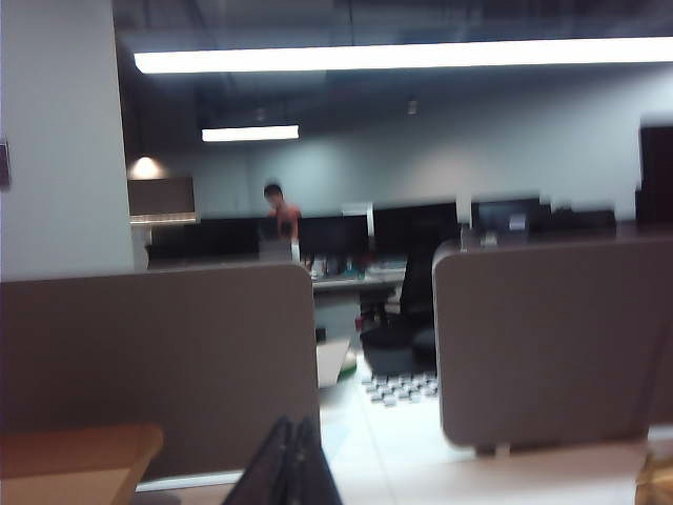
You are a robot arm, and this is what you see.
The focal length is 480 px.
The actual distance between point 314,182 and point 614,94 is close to 2.8 m.
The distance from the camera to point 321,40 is 3.9 m.
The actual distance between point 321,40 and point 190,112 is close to 1.8 m.
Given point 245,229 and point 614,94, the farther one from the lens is point 614,94.
